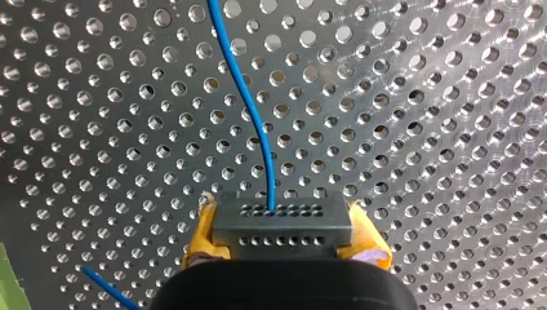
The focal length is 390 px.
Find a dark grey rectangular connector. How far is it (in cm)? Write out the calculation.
Pixel: (301, 230)
Endpoints: (213, 226), (350, 226)
Size in pixels = 350 - 213 = 137 px
Physical size ~ 4.2 cm
Distance = focal length * physical size / size in pixels = 390 * 4.2 / 137 = 12.0 cm
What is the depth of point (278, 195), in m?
0.267
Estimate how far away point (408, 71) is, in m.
0.225
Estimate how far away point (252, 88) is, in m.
0.234
